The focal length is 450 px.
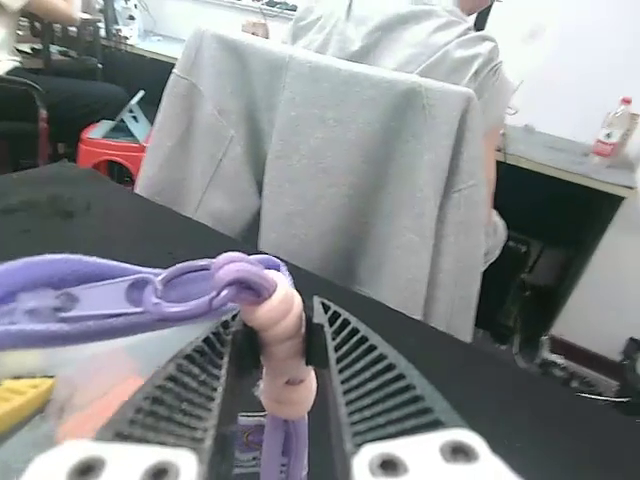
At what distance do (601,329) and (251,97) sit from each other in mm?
1464

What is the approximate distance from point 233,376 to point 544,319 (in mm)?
1716

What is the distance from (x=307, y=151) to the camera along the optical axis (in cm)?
66.0

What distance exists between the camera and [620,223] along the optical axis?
4.695 ft

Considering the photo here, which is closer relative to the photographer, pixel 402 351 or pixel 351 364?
pixel 351 364

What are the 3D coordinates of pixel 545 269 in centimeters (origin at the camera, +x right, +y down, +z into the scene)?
(77.5, 11.4, 152.7)

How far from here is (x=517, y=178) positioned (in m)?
1.483

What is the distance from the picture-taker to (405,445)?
76 millimetres

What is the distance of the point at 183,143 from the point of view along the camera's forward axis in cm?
72.4

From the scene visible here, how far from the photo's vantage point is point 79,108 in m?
1.682

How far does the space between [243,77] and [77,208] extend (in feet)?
0.985

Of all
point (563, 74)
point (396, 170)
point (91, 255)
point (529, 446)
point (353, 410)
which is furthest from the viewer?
point (563, 74)

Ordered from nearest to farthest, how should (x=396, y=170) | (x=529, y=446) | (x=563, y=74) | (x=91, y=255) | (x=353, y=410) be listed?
1. (x=353, y=410)
2. (x=529, y=446)
3. (x=91, y=255)
4. (x=396, y=170)
5. (x=563, y=74)

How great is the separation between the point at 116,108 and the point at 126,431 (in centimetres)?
196.8

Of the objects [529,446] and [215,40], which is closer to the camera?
[529,446]

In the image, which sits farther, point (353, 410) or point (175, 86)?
point (175, 86)

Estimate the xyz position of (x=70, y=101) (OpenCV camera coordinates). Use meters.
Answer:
(-0.882, -0.485, 1.646)

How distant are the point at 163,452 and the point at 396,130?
585 millimetres

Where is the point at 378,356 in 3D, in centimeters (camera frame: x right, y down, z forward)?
(1.4, 2.7, 10.2)

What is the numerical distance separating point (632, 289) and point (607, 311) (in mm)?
109

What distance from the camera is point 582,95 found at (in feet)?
5.218

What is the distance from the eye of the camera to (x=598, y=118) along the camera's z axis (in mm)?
1581

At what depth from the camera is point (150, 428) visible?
0.083 meters
